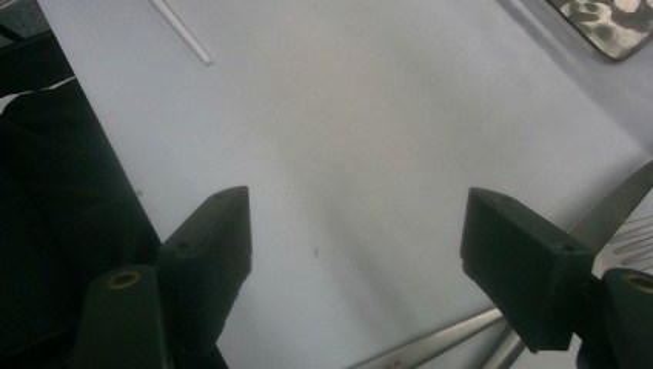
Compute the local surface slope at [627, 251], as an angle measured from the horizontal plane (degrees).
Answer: 5
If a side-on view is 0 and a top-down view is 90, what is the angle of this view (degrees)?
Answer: 75
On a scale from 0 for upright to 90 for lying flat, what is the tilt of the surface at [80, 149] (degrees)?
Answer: 78
